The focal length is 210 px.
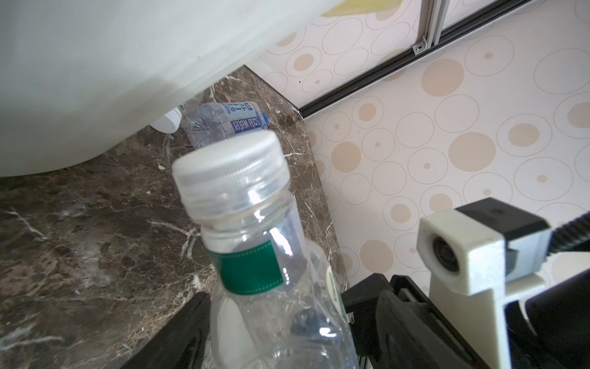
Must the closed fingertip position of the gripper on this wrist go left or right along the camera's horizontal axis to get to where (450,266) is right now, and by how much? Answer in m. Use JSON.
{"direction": "right", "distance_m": 0.083}

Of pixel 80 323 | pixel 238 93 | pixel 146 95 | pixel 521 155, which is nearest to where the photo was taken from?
pixel 146 95

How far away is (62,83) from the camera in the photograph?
0.070 meters

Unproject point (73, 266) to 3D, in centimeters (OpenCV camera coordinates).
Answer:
(-15.6, 5.4, 14.6)

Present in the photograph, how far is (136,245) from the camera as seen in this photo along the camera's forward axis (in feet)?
0.602

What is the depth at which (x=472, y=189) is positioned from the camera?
22.94 inches

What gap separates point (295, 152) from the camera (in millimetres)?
574

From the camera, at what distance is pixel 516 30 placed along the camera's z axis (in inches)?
21.46

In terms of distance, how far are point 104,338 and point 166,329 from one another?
137 millimetres

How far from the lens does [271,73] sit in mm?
571

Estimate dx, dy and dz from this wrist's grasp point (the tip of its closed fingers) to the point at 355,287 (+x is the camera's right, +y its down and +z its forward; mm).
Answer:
(51, 25, 69)

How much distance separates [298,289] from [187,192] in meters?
0.052

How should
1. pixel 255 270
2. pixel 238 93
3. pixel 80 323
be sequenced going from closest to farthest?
pixel 255 270
pixel 80 323
pixel 238 93

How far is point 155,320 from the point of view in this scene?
17.9 centimetres

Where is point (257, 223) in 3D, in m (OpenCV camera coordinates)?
(-0.012, 0.012, 0.068)

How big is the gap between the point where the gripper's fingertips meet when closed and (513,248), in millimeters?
105

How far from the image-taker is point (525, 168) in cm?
53.5

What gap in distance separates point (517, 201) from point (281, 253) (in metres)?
0.757

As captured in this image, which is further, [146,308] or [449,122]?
[449,122]

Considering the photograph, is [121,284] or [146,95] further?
[121,284]

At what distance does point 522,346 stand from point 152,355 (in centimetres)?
22.3

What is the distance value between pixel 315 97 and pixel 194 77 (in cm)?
71.2

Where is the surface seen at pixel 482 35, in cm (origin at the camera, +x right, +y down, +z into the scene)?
(53.1, -38.8, 57.5)

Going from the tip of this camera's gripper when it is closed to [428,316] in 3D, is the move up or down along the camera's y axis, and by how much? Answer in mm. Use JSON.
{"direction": "down", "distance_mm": 35}

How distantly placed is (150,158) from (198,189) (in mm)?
199

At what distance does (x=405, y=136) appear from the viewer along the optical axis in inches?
25.86
